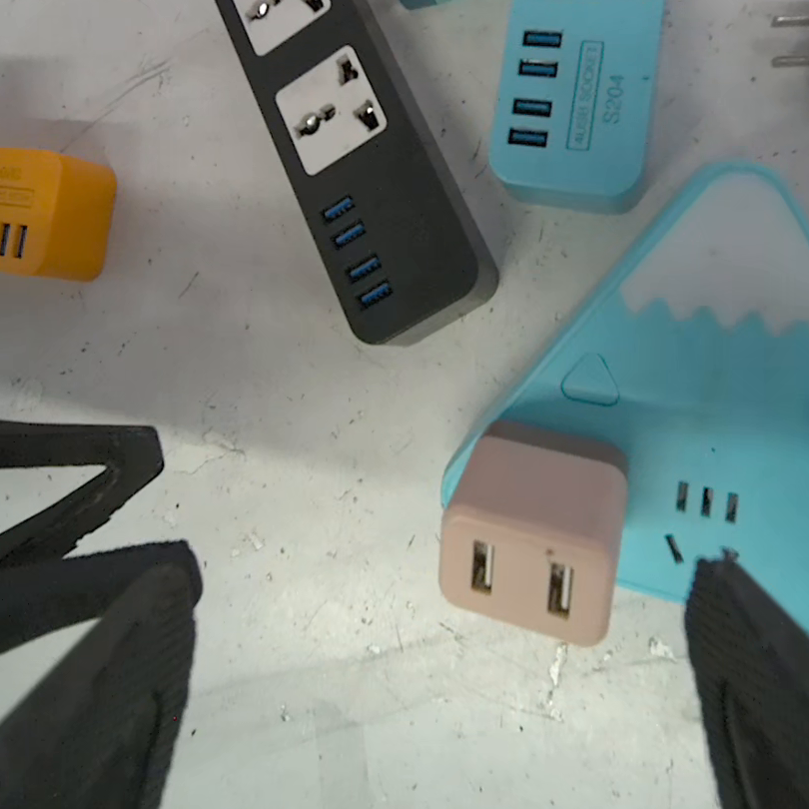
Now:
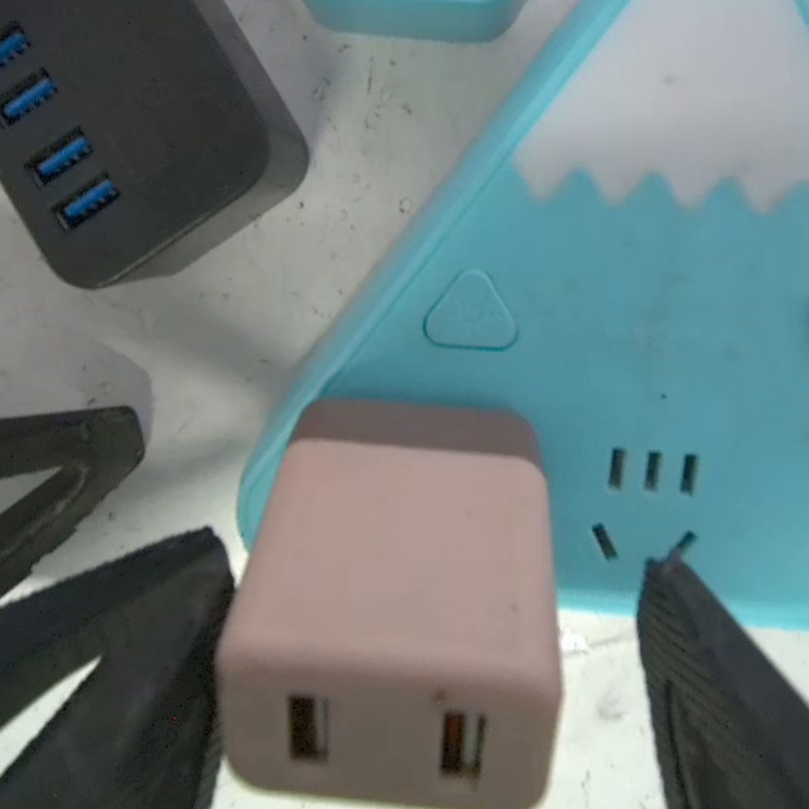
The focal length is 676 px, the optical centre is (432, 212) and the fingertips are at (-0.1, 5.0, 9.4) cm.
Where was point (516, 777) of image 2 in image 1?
[589, 620]
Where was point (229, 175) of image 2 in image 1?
[453, 287]
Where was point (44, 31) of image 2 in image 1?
[362, 199]
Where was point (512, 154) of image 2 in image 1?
[618, 288]
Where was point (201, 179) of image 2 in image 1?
[437, 287]
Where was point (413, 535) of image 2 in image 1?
[542, 488]
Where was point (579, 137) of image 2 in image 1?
[659, 282]
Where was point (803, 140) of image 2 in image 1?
[801, 295]
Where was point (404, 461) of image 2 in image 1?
[542, 456]
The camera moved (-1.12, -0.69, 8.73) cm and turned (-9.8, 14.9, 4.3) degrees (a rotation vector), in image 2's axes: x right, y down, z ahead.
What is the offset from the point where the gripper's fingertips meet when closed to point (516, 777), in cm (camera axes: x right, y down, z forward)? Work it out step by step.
Same point in image 1: (589, 620)
Lens distortion: small
Corrected for the turn = (589, 620) rotated by (9.8, -14.9, -4.3) degrees = (428, 462)
Parallax in y = 462 - 777 = -315 px
Pixels from centre = 462 - 212 = 250 px
Depth = (focal length * move down - pixels from centre * move ahead) / parallax = (676 * (-0.69) - 250 * 8.73) / (-315) = (-466.44 - 2182.5) / (-315) = -2648.94 / (-315) = 8.4 cm
Right of the camera: about 1.1 cm
Down from the camera: about 6.6 cm
Offset = (right, down, depth) - fingertips = (1.1, 6.6, 8.4) - (-0.1, 5.0, 9.4) = (1.2, 1.6, -1.0) cm
Between the fingers? yes
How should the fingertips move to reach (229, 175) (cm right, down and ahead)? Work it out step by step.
Same point in image 1: (453, 287)
Lens distortion: small
Corrected for the turn = (453, 287) rotated by (9.8, -14.9, -4.3) degrees = (276, 176)
Parallax in x = 276 - 229 = 47 px
Pixels from centre = 276 - 432 = -156 px
Depth = (focal length * move right - pixels from centre * move ahead) / parallax = (676 * (-1.12) - (-156) * 8.73) / 47 = (-757.12 - (-1361.88)) / 47 = 604.76 / 47 = 12.9 cm
Right of the camera = (x - centre x) * depth / focal length = (229 - 432) * 12.9 / 676 = -3.9 cm
Down from the camera = (y - centre y) * depth / focal length = (175 - 212) * 12.9 / 676 = -0.7 cm
Offset = (right, down, depth) - fingertips = (-3.9, -0.7, 12.9) - (-0.1, 5.0, 9.4) = (-3.8, -5.7, 3.5) cm
Between the fingers? no
